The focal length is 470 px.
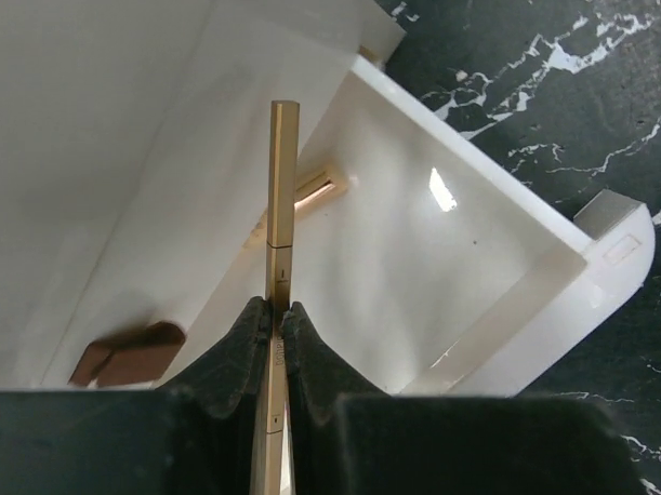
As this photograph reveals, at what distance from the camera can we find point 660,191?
0.196 metres

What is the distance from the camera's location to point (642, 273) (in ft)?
0.449

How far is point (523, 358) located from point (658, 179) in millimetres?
102

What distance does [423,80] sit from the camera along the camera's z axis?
22.2 centimetres

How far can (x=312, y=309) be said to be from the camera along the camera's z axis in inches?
10.32

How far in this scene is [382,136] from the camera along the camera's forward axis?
0.233m

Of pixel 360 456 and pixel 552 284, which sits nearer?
pixel 360 456

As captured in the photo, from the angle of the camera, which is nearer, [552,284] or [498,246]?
[552,284]

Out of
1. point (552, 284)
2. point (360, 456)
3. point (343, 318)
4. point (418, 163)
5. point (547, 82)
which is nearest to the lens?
point (360, 456)

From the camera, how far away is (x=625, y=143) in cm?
19.8

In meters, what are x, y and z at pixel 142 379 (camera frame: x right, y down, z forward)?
(-0.067, 0.047, 0.159)

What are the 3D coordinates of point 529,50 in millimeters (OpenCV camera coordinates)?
(83, -83, 204)

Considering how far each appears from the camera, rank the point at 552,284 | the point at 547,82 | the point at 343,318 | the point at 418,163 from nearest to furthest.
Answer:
the point at 552,284 → the point at 547,82 → the point at 418,163 → the point at 343,318

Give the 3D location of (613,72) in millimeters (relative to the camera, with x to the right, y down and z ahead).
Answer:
(111, -69, 195)

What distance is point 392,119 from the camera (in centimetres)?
22.9

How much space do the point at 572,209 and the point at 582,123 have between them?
1.38 inches

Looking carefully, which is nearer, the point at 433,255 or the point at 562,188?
the point at 562,188

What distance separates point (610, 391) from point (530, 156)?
10.8cm

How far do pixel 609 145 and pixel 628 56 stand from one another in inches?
1.33

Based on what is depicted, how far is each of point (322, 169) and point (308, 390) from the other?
0.178 meters

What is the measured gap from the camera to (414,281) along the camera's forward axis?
238 mm

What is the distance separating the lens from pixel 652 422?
210mm
